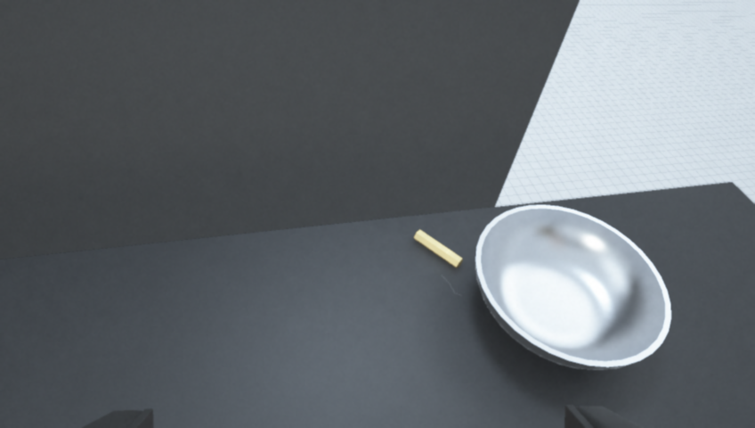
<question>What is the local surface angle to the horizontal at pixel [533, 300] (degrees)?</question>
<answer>0</answer>
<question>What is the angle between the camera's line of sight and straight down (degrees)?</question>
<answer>43</answer>
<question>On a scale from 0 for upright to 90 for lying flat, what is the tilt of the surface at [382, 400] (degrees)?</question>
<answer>90</answer>
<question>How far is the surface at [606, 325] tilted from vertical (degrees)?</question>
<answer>61</answer>
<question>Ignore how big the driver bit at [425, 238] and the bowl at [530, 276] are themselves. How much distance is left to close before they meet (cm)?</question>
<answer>1.7</answer>
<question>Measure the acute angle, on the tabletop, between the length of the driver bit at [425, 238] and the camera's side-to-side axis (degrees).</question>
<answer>40</answer>
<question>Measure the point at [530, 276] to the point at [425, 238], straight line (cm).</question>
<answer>7.7</answer>
